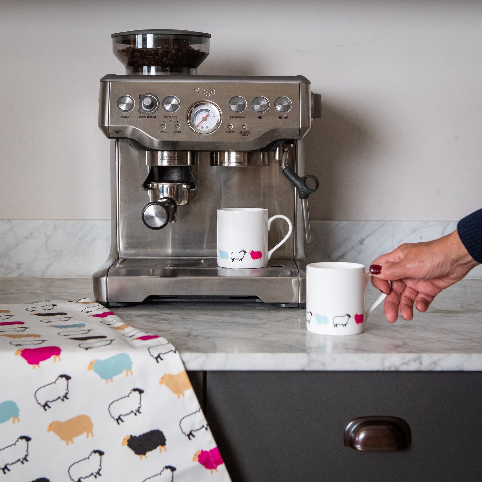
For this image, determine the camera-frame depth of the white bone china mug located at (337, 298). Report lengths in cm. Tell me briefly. That's 117 centimetres.
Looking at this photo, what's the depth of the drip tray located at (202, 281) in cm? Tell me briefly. That's 130 centimetres.
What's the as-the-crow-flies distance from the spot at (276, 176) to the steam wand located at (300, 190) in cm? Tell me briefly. I'd say 12 centimetres.
